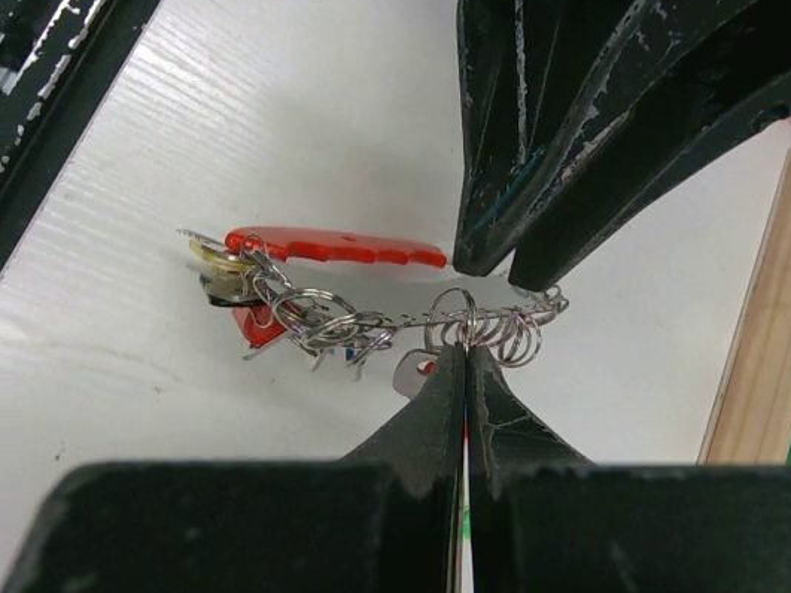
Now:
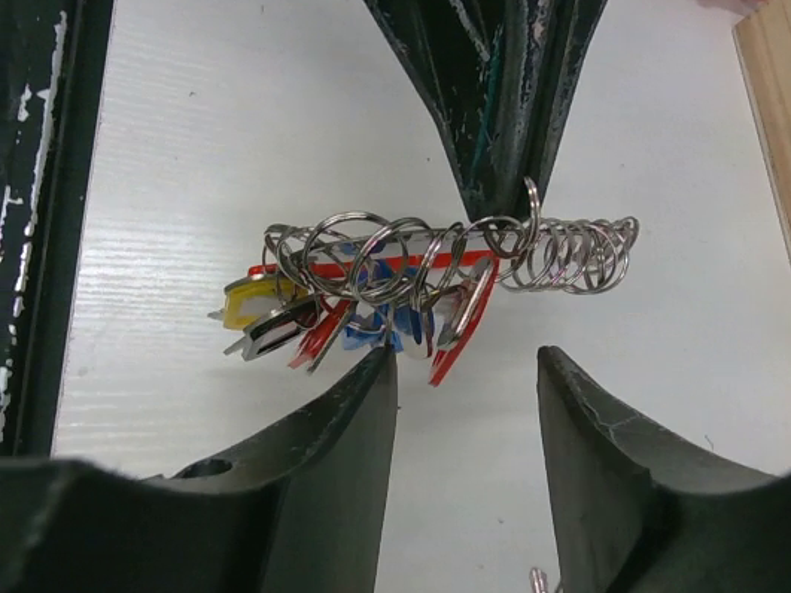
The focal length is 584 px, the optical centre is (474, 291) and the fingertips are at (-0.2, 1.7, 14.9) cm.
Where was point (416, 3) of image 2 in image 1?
[498, 68]
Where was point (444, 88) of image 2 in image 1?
[484, 151]
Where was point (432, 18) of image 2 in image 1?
[503, 92]
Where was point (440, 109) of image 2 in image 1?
[472, 165]
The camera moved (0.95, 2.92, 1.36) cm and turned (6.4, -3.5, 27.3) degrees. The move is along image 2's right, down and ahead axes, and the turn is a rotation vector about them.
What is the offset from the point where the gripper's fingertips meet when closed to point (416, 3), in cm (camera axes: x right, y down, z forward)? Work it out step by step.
In image 1: (498, 68)
Lens distortion: small
Corrected for the turn = (498, 68) rotated by (-6.4, 3.5, -27.3) degrees = (445, 143)
Parallax in y = 143 - 3 = 140 px
Pixels from centre = 143 - 291 = -148 px
Depth = (focal length · move down - pixels from centre · move ahead) / parallax = (584 · 2.92 - (-148) · 1.36) / 140 = (1705.28 - (-201.28)) / 140 = 1906.56 / 140 = 13.6 cm
Right of the camera = (x - centre x) · depth / focal length = (416 - 474) · 13.6 / 584 = -1.4 cm
Down from the camera = (y - centre y) · depth / focal length = (3 - 291) · 13.6 / 584 = -6.7 cm
From the fingertips = (right, down, depth) - fingertips = (-1.4, -6.7, 13.6) - (-0.2, 1.7, 14.9) = (-1.2, -8.4, -1.3) cm
Between the fingers? no
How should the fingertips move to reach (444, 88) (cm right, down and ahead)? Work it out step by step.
In image 1: (484, 151)
Lens distortion: small
Corrected for the turn = (484, 151) rotated by (-6.4, 3.5, -27.3) degrees = (469, 219)
Parallax in y = 219 - 88 = 131 px
Pixels from centre = 219 - 291 = -72 px
Depth = (focal length · move down - pixels from centre · move ahead) / parallax = (584 · 2.92 - (-72) · 1.36) / 131 = (1705.28 - (-97.92)) / 131 = 1803.2 / 131 = 13.8 cm
Right of the camera = (x - centre x) · depth / focal length = (444 - 474) · 13.8 / 584 = -0.7 cm
Down from the camera = (y - centre y) · depth / focal length = (88 - 291) · 13.8 / 584 = -4.8 cm
From the fingertips = (right, down, depth) - fingertips = (-0.7, -4.8, 13.8) - (-0.2, 1.7, 14.9) = (-0.5, -6.5, -1.1) cm
Between the fingers? no
